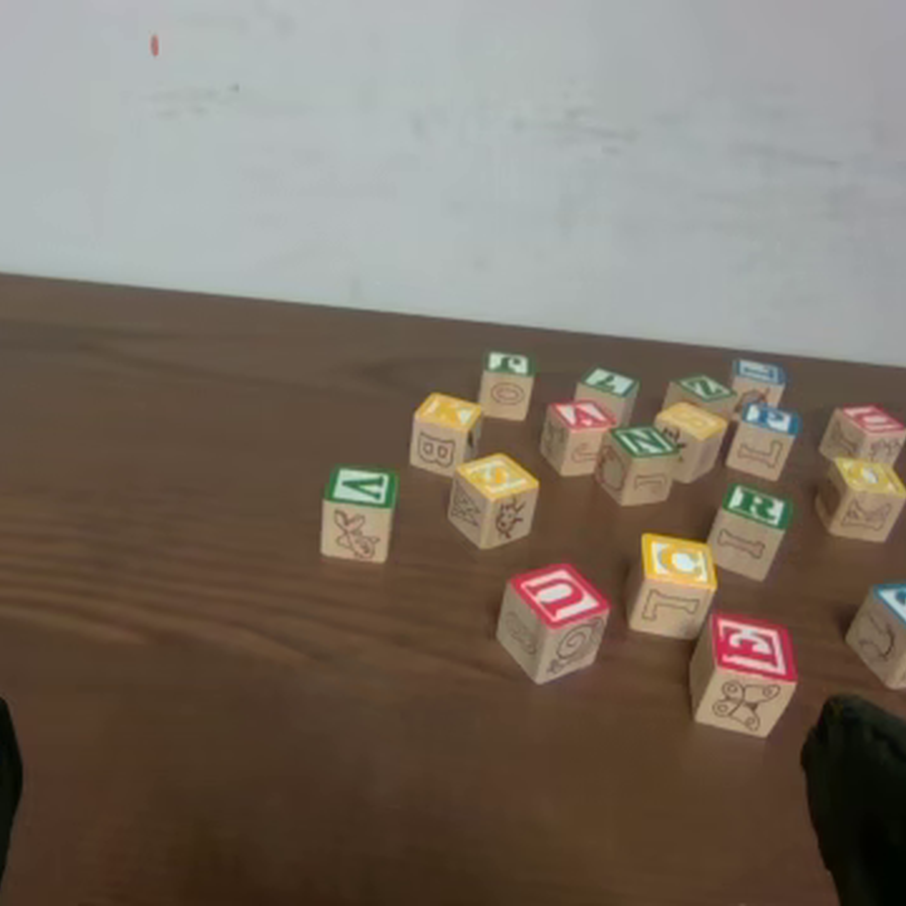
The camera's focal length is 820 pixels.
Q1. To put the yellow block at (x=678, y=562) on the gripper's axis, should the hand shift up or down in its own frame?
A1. down

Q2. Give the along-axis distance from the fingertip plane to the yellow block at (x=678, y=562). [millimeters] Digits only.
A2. 215

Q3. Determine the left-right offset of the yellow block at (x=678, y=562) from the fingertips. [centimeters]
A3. right 11.3

